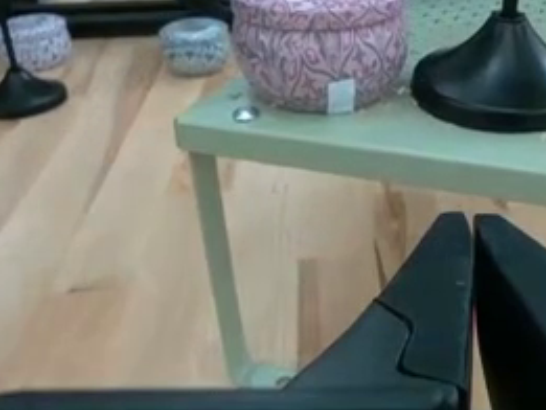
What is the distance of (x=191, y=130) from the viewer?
0.244m

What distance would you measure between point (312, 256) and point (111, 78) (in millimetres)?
338

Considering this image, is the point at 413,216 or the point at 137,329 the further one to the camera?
the point at 413,216

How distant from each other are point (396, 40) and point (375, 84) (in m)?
0.017

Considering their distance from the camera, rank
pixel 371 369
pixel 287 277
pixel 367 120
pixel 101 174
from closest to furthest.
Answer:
pixel 371 369
pixel 367 120
pixel 287 277
pixel 101 174

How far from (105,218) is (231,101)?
0.730ft

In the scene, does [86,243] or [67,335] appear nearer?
[67,335]

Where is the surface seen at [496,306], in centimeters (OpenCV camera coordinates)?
(2.9, 1.3, 8.7)

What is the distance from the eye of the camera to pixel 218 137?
0.787 feet

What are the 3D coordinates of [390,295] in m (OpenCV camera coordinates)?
(0.013, 0.010, 0.078)

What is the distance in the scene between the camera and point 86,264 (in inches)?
16.35

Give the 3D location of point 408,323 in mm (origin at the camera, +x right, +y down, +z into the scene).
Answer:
(14, 12, 71)

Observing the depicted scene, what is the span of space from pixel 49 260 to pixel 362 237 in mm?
177

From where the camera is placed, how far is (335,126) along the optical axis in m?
0.228

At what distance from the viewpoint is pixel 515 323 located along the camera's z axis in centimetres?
7.8

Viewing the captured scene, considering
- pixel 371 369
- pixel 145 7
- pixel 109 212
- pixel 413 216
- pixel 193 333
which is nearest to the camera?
pixel 371 369

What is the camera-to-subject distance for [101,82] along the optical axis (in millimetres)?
646

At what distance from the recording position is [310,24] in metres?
0.216

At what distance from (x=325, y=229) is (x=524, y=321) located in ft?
1.130

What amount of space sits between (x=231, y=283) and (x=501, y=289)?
0.210 metres

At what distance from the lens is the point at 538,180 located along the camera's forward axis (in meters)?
0.193

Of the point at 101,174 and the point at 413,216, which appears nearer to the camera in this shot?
the point at 413,216

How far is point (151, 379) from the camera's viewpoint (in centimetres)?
33.5
